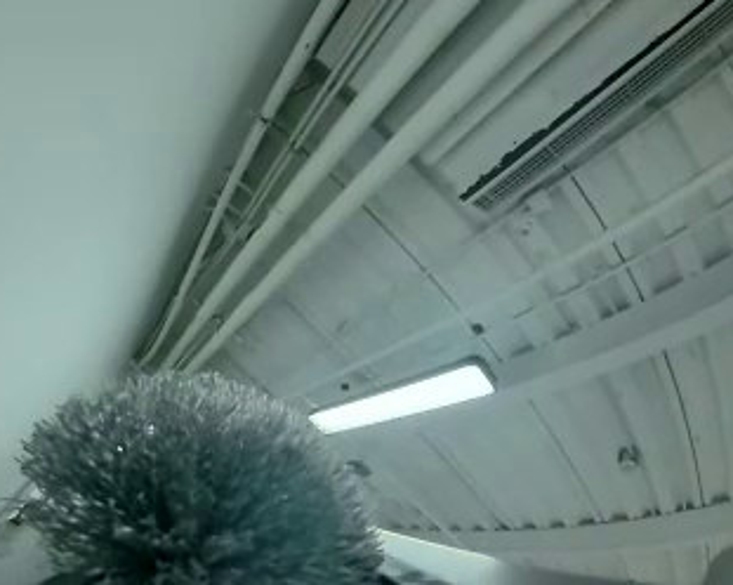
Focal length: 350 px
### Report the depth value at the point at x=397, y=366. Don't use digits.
Seven feet

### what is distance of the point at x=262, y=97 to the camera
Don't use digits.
Four feet

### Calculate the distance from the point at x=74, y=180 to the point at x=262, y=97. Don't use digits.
Three feet

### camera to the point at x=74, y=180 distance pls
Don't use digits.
Two feet

